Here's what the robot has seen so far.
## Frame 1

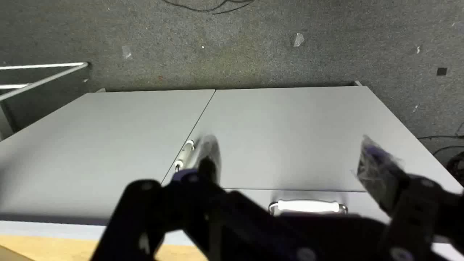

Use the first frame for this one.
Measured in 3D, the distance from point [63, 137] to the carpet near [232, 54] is 63.4cm.
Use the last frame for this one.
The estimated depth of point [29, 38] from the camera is 108.7cm.
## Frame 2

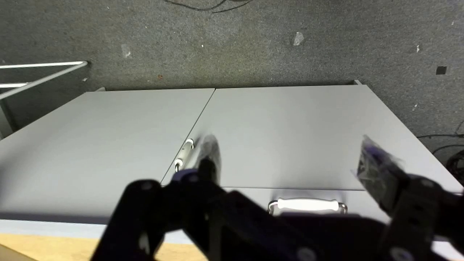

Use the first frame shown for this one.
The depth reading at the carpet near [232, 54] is 101.6cm.
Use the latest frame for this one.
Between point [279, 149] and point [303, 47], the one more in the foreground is point [279, 149].
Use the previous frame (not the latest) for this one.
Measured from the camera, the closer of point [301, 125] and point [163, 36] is point [301, 125].
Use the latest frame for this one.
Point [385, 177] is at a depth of 13.3cm.
